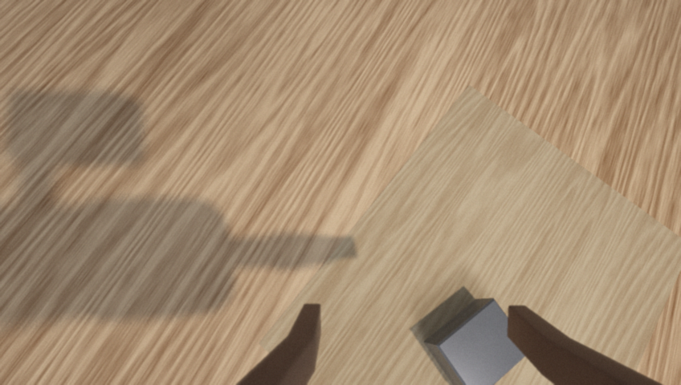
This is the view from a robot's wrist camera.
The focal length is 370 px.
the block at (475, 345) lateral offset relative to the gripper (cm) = right: 5.2
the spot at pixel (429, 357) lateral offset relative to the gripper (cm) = right: 2.9
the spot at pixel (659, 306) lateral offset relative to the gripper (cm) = right: 20.2
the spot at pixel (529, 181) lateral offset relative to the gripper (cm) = right: 11.7
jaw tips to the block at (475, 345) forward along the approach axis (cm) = 8.2
